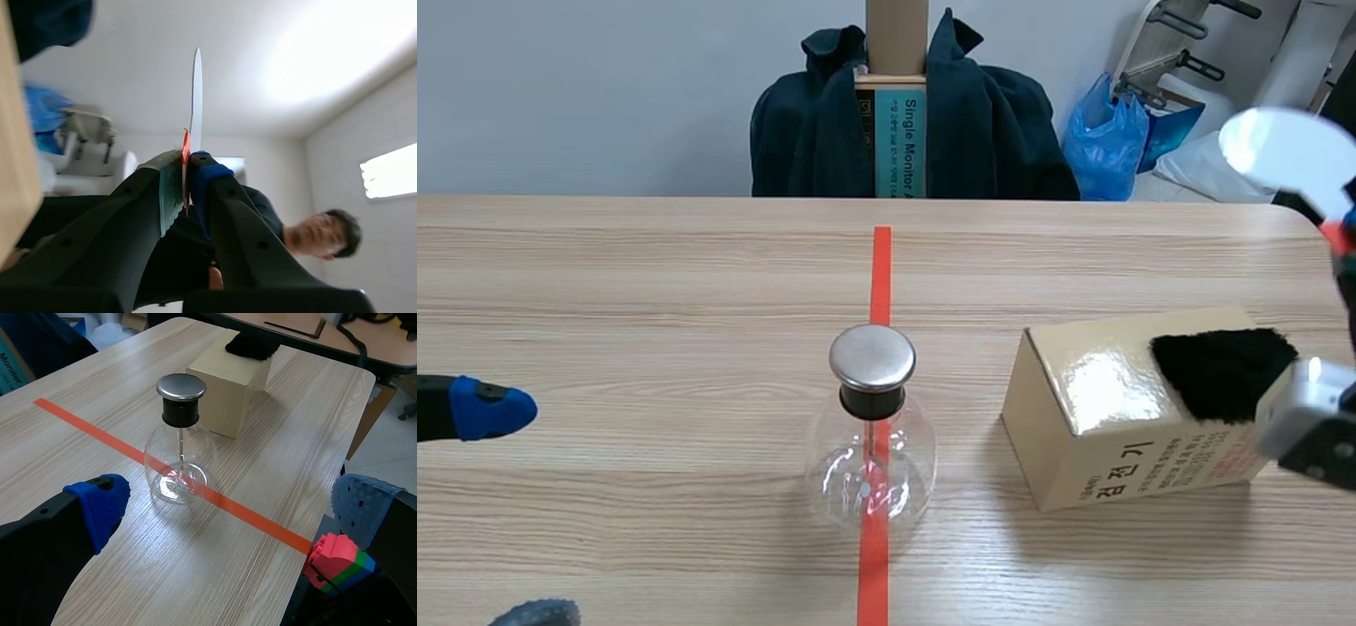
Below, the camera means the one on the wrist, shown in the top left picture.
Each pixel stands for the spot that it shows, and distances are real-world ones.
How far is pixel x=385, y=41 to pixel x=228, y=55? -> Approx. 78.9cm
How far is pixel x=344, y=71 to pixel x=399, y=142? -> Approx. 51.4cm
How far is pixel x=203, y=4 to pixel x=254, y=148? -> Approx. 171.3cm
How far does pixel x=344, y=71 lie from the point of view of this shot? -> Approx. 153.5cm
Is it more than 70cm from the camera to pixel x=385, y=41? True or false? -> True
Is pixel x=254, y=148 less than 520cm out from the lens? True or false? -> True
